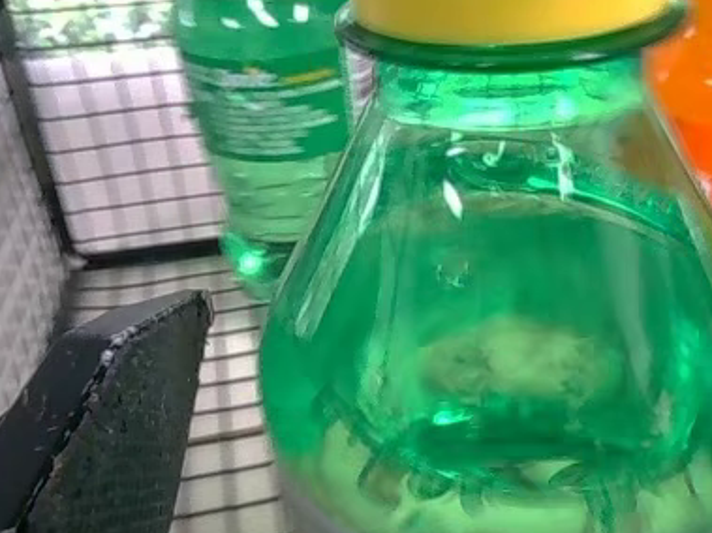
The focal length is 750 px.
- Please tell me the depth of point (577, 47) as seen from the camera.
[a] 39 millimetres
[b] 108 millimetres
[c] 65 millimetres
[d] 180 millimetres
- [c]
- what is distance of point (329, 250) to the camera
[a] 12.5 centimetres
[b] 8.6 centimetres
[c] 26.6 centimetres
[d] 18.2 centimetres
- [b]
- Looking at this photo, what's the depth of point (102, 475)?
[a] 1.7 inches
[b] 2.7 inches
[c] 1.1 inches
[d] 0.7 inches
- [b]
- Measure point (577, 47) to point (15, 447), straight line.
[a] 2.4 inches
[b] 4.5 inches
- [a]
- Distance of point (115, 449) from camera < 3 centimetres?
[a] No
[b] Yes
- [a]
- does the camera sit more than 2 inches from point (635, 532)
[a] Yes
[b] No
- [a]
